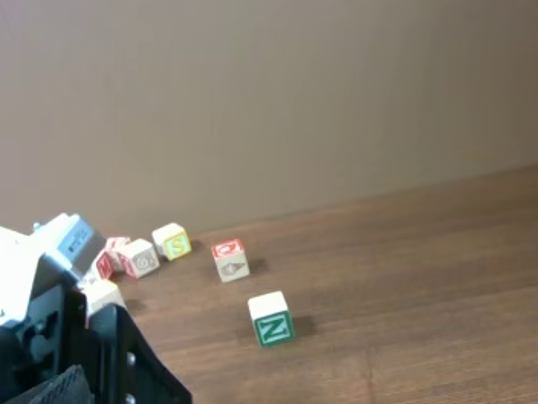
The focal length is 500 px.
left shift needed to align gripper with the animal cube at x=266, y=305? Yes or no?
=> Yes.
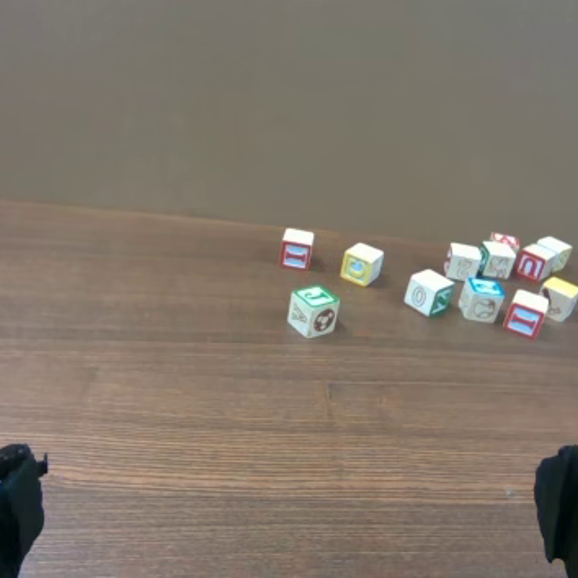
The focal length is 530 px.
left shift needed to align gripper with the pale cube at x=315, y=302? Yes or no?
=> No.
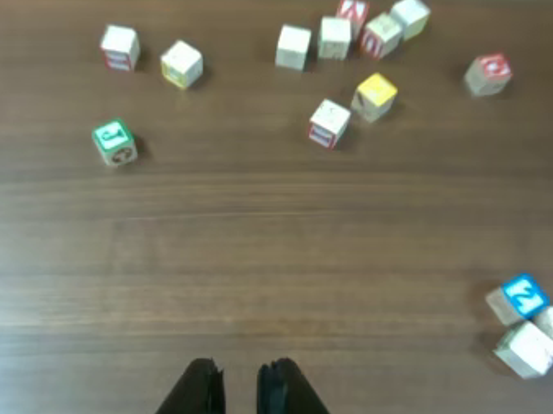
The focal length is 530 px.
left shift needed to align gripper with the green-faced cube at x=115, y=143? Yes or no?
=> Yes.
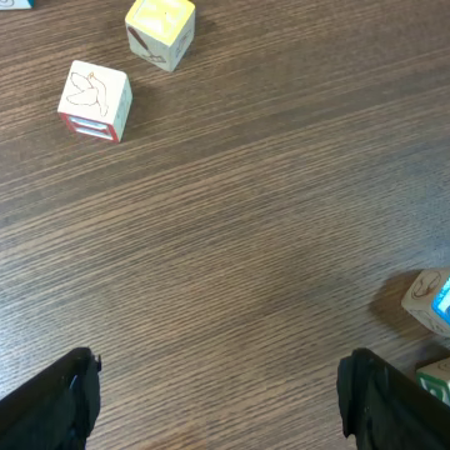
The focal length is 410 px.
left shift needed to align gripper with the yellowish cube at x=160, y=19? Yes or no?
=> Yes.
